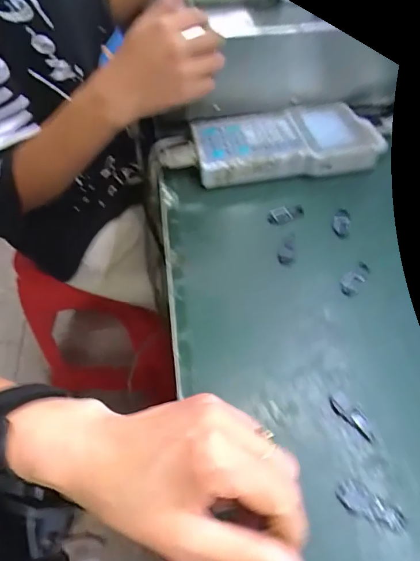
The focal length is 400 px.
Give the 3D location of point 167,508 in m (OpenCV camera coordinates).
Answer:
(-0.021, 0.109, 0.192)

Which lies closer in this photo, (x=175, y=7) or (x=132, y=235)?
(x=175, y=7)

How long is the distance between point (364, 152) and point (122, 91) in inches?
10.79

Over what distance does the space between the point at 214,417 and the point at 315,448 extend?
4.12 inches

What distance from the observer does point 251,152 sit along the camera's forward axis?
0.462 meters

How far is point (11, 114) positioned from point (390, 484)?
1.719 ft

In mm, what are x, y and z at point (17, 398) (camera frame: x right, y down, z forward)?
(-118, 73, 247)

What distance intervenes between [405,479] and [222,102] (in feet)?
1.521

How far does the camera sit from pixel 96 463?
0.666ft

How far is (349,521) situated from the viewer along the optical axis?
24.9cm

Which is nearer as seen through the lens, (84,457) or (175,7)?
(84,457)

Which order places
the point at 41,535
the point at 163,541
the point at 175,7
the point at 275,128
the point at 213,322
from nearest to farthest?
1. the point at 163,541
2. the point at 41,535
3. the point at 213,322
4. the point at 175,7
5. the point at 275,128

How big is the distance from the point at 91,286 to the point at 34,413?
47.1 cm

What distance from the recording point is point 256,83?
551 mm

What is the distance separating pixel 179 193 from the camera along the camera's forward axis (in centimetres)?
45.1

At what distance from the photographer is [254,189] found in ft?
1.497

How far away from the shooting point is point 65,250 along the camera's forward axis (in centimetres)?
61.9

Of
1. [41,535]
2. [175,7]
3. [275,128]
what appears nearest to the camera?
[41,535]

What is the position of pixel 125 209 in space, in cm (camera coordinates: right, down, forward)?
(-14.5, -12.1, 68.6)

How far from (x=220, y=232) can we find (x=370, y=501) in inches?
10.53

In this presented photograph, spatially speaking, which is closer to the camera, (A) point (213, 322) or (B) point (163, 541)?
(B) point (163, 541)

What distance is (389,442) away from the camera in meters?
0.278

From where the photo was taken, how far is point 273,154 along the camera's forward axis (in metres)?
0.454
